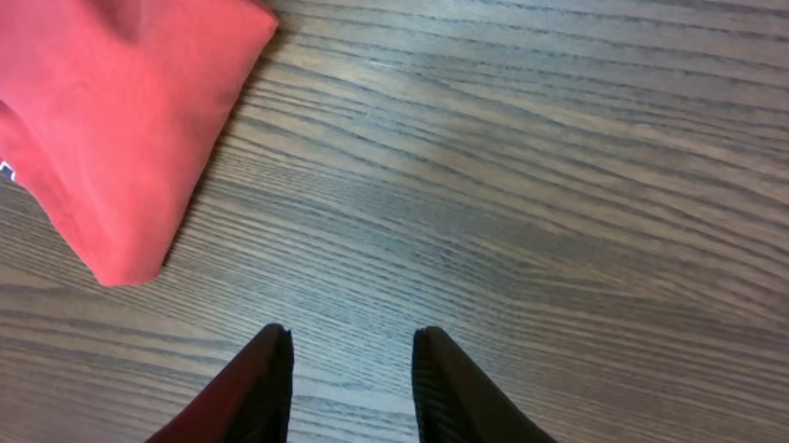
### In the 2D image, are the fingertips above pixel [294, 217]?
No.

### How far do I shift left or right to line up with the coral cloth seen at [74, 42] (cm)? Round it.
13 centimetres left.

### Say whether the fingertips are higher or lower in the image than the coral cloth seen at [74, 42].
Lower.

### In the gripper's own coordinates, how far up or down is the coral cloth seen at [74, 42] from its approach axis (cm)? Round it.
3 centimetres up.

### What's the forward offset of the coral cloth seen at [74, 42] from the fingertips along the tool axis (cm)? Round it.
16 centimetres.

